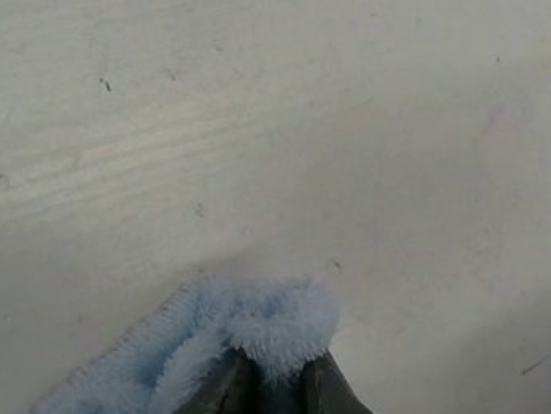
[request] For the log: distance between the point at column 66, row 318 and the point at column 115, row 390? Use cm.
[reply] 2.0cm
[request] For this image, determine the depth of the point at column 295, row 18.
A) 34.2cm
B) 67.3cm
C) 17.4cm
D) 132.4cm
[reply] C) 17.4cm
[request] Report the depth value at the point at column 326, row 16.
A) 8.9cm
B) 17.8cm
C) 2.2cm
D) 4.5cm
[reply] B) 17.8cm
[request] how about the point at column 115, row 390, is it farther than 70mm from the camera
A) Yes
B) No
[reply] A) Yes
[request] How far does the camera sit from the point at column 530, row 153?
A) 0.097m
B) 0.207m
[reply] B) 0.207m
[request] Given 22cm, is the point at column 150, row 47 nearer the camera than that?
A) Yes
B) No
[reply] A) Yes
